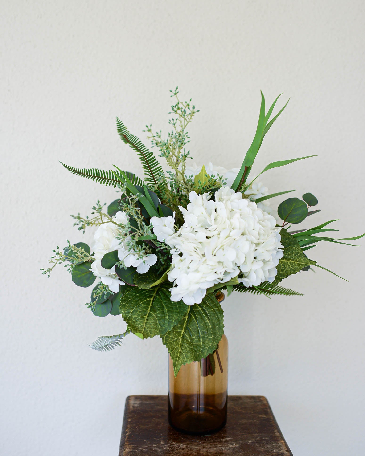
Let me know the depth of the surface at (150, 295). Answer in a sentence.
Answer:
The camera sees the surface at (150, 295) at a depth of 73.9 cm.
how far away is the large green hydrangea leaf at (195, 333) from the camera in this shot
Answer in a sentence.
Answer:
The distance from the camera to the large green hydrangea leaf at (195, 333) is 73.6 cm.
The white hydrangea cluster at (221, 245) and the dark green fern leaf at (101, 175): which one is nearer to the camera? Answer in a sentence.
Answer:
Comparing how far the white hydrangea cluster at (221, 245) and the dark green fern leaf at (101, 175) are from the camera, the nearer is the white hydrangea cluster.
From the camera's point of view, how much farther is the amber glass vase at (200, 391) than the floral arrangement at (188, 240)? Answer in a sentence.
Answer:
The depth offset of the amber glass vase at (200, 391) relative to the floral arrangement at (188, 240) is 15.6 cm.
Say the depth of the surface at (5, 146). Answer in a sentence.
Answer:
Seen from the camera, the surface at (5, 146) lies at a depth of 99.7 cm.
The surface at (18, 344) is how far from the camera? Answer in a sentence.
Answer:
The surface at (18, 344) is at a depth of 102.7 cm.
What is the distance between the camera and the surface at (323, 192)? Answer in a sentence.
Answer:
The camera is separated from the surface at (323, 192) by 107.0 cm.
